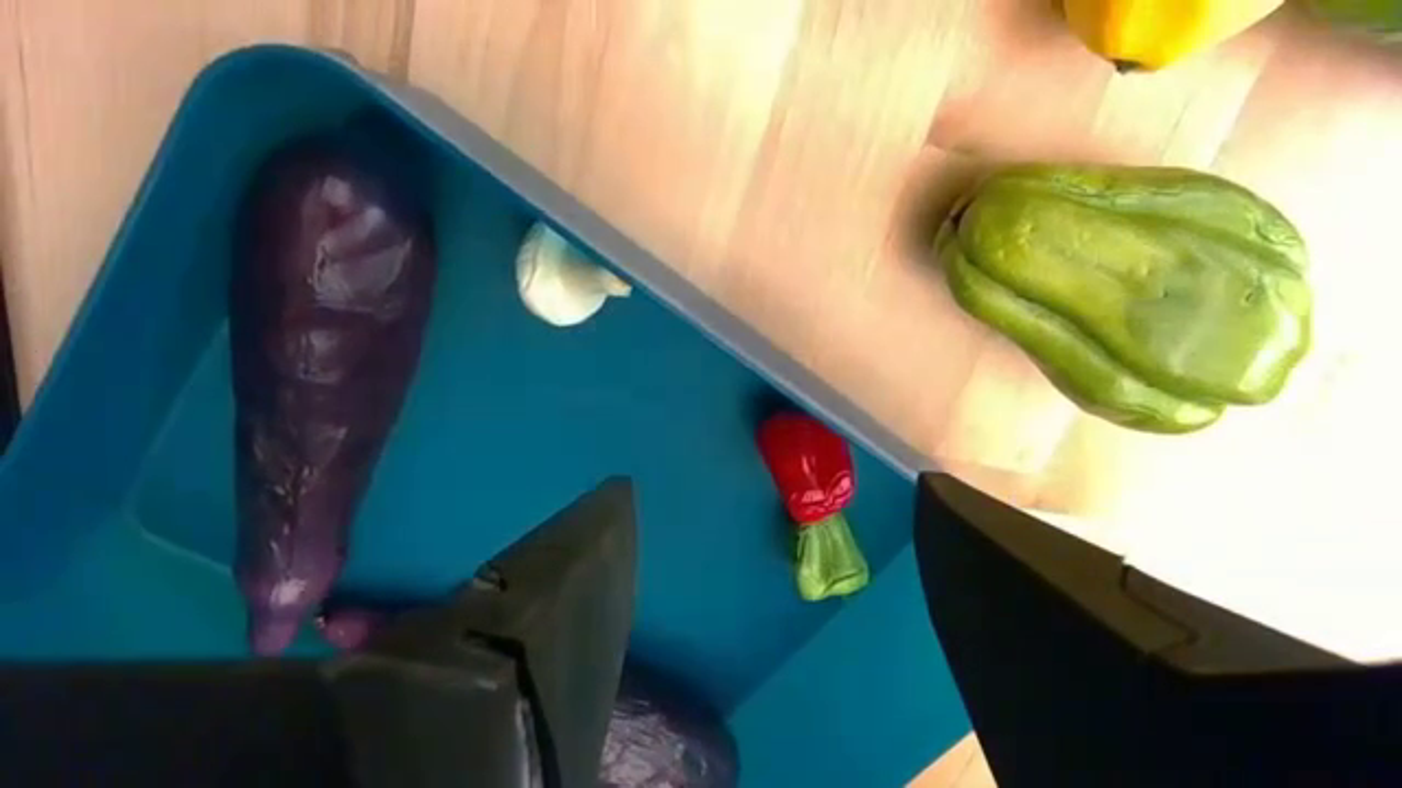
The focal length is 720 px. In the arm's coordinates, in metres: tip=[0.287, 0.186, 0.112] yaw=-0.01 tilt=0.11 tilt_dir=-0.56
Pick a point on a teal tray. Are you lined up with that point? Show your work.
Teal tray: at (658, 438)
Spot straight below the gripper: (698, 301)
Offset right in the image ~ -0.012 m
Offset up in the image ~ -0.051 m
Image right, in the arm's axes = (cos(yaw), sin(yaw)) = (cos(-0.01), sin(-0.01)) = (1.000, -0.010)
Image up, in the arm's axes = (-sin(yaw), cos(yaw)) = (0.010, 1.000)
Move = offset right * image right + offset up * image up = -0.012 * (1.000, -0.010) + (-0.051) * (0.010, 1.000) = (-0.013, -0.051) m
Target = tip + move = (0.287, 0.186) + (-0.013, -0.051) = (0.274, 0.135) m
Length of the move = sqrt((-0.013)**2 + (-0.051)**2) = 0.053 m
Lined up (within 0.02 m)? 0.053 >= 0.02, so no
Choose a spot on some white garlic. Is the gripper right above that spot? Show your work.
White garlic: at (566, 274)
Spot straight below the gripper: (698, 301)
Offset right in the image ~ -0.037 m
Offset up in the image ~ 0.012 m
Image right, in the arm's axes = (cos(yaw), sin(yaw)) = (cos(-0.01), sin(-0.01)) = (1.000, -0.010)
Image up, in the arm's axes = (-sin(yaw), cos(yaw)) = (0.010, 1.000)
Move = offset right * image right + offset up * image up = -0.037 * (1.000, -0.010) + 0.012 * (0.010, 1.000) = (-0.037, 0.012) m
Target = tip + move = (0.287, 0.186) + (-0.037, 0.012) = (0.250, 0.198) m
Length of the move = sqrt((-0.037)**2 + 0.012**2) = 0.039 m
Lined up (within 0.02 m)? 0.039 >= 0.02, so no
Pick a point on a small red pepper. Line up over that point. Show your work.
Small red pepper: at (811, 493)
Spot straight below the gripper: (698, 301)
Offset right in the image ~ 0.036 m
Offset up in the image ~ -0.060 m
Image right, in the arm's axes = (cos(yaw), sin(yaw)) = (cos(-0.01), sin(-0.01)) = (1.000, -0.010)
Image up, in the arm's axes = (-sin(yaw), cos(yaw)) = (0.010, 1.000)
Move = offset right * image right + offset up * image up = 0.036 * (1.000, -0.010) + (-0.060) * (0.010, 1.000) = (0.035, -0.060) m
Target = tip + move = (0.287, 0.186) + (0.035, -0.060) = (0.322, 0.126) m
Length of the move = sqrt(0.035**2 + (-0.060)**2) = 0.069 m
Lined up already (within 0.02 m)? 0.069 >= 0.02, so no
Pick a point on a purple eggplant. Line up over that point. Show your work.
Purple eggplant: at (318, 373)
Spot straight below the gripper: (698, 301)
Offset right in the image ~ -0.094 m
Offset up in the image ~ -0.003 m
Image right, in the arm's axes = (cos(yaw), sin(yaw)) = (cos(-0.01), sin(-0.01)) = (1.000, -0.010)
Image up, in the arm's axes = (-sin(yaw), cos(yaw)) = (0.010, 1.000)
Move = offset right * image right + offset up * image up = -0.094 * (1.000, -0.010) + (-0.003) * (0.010, 1.000) = (-0.094, -0.002) m
Target = tip + move = (0.287, 0.186) + (-0.094, -0.002) = (0.193, 0.184) m
Length of the move = sqrt((-0.094)**2 + (-0.002)**2) = 0.094 m
Lined up already (within 0.02 m)? 0.094 >= 0.02, so no
